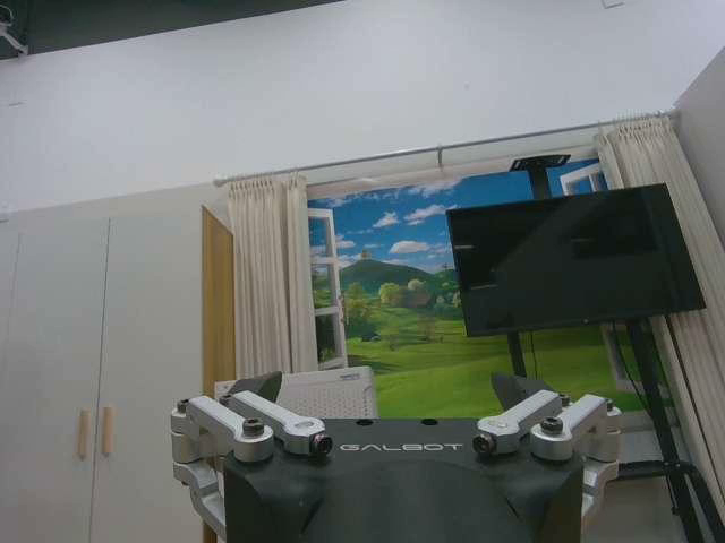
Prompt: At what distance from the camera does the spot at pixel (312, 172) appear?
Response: The depth is 92.4 inches.

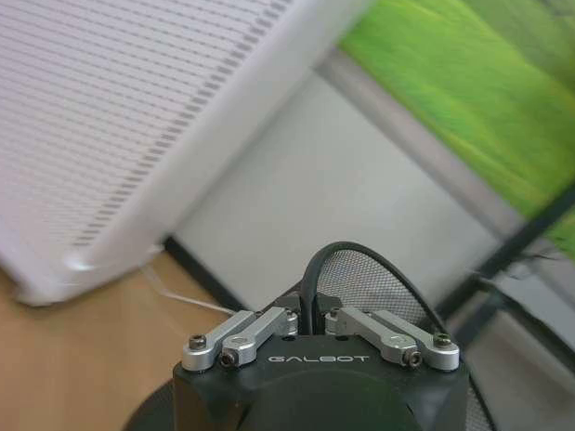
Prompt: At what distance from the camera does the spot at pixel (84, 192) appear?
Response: The depth is 22.5 inches.

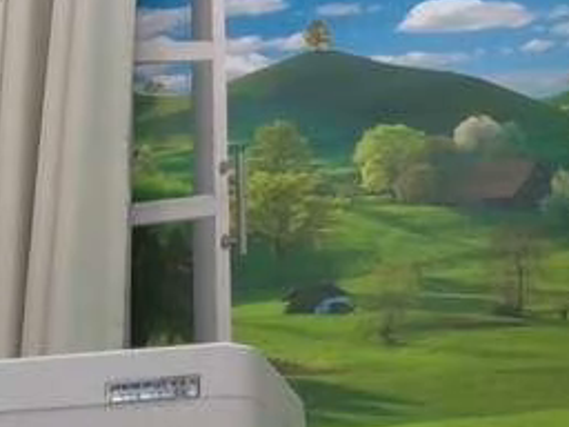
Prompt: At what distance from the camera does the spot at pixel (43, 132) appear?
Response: The depth is 46.5 inches.

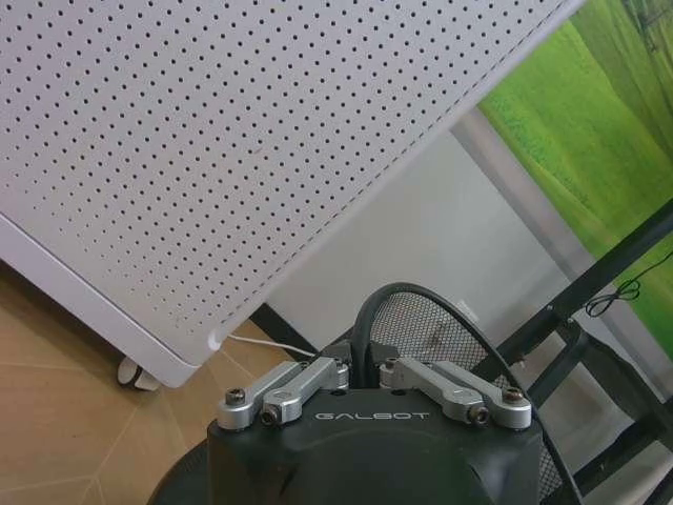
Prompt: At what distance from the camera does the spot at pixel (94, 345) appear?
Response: The depth is 22.2 inches.

